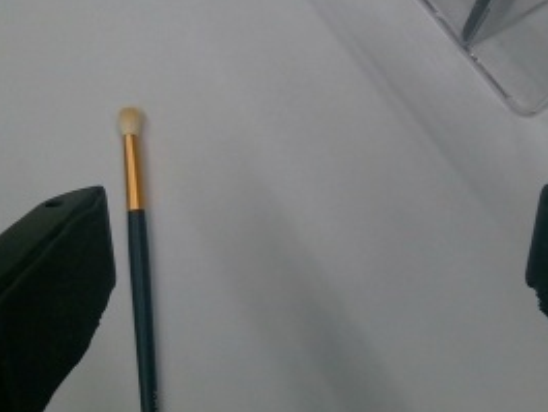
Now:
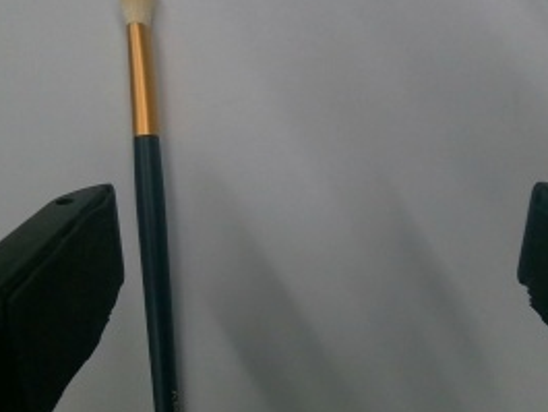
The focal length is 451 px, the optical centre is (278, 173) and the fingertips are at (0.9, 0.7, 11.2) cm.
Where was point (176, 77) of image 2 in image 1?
[158, 170]
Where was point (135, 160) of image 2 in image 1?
[128, 227]
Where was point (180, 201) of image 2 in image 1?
[163, 257]
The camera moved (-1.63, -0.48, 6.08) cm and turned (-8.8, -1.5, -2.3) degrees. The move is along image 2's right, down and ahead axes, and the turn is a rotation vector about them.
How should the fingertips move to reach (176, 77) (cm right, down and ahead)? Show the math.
In image 1: (158, 170)
Lens distortion: small
Without the rotation = (158, 170) rotated by (8.8, 1.5, 2.3) degrees = (171, 96)
Parallax in y = 96 - 77 = 19 px
Pixels from centre = 96 - 173 = -77 px
Depth = (focal length * move down - pixels from centre * move ahead) / parallax = (451 * (-0.48) - (-77) * 6.08) / 19 = (-216.48 - (-468.16)) / 19 = 251.68 / 19 = 13.2 cm
Right of the camera = (x - centre x) * depth / focal length = (176 - 278) * 13.2 / 451 = -3.0 cm
Down from the camera = (y - centre y) * depth / focal length = (77 - 173) * 13.2 / 451 = -2.8 cm
From the fingertips = (right, down, depth) - fingertips = (-3.0, -2.8, 13.2) - (0.9, 0.7, 11.2) = (-3.9, -3.5, 2.0) cm
Between the fingers? no
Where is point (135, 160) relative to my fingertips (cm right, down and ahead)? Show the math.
In image 1: (128, 227)
Lens distortion: small
Without the rotation = (128, 227) rotated by (8.8, 1.5, 2.3) degrees = (141, 152)
Parallax in y = 152 - 160 = -8 px, too small to triangulate
Estimated depth: about 13.4 cm
Right of the camera = (x - centre x) * depth / focal length = (135 - 278) * 13.4 / 451 = -4.2 cm
Down from the camera = (y - centre y) * depth / focal length = (160 - 173) * 13.4 / 451 = -0.4 cm
From the fingertips = (right, down, depth) - fingertips = (-4.2, -0.4, 13.4) - (0.9, 0.7, 11.2) = (-5.1, -1.1, 2.2) cm
Between the fingers? no
